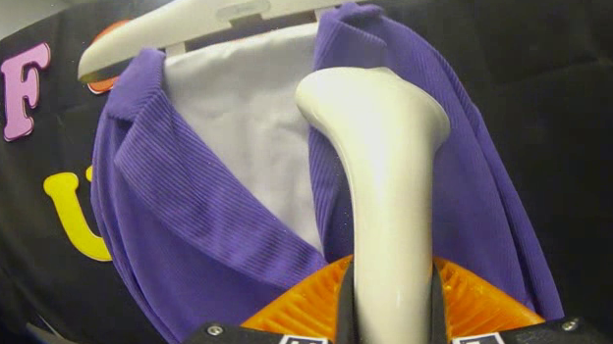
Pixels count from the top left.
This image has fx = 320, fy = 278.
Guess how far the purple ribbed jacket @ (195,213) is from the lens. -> About 213 mm
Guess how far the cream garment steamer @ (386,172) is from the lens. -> About 125 mm
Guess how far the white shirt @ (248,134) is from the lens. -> About 249 mm
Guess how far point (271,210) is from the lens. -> About 240 mm
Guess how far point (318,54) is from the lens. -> About 233 mm
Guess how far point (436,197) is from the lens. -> About 234 mm
